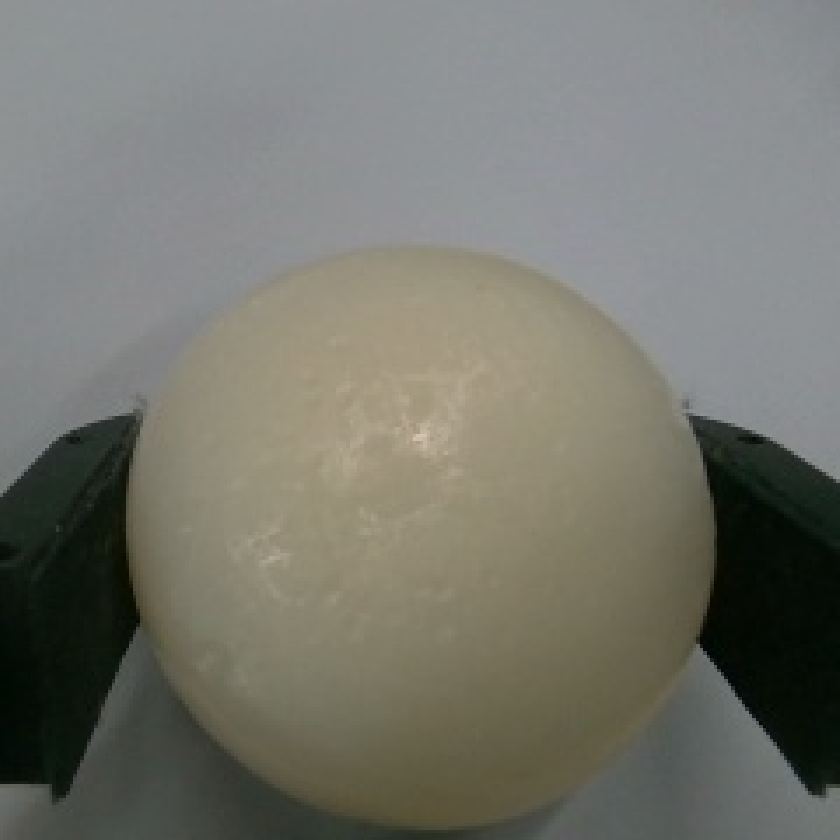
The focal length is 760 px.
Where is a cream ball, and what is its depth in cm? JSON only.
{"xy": [421, 509], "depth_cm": 6.9}
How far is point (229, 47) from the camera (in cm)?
14.9
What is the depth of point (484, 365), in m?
0.075
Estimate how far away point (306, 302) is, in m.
0.083
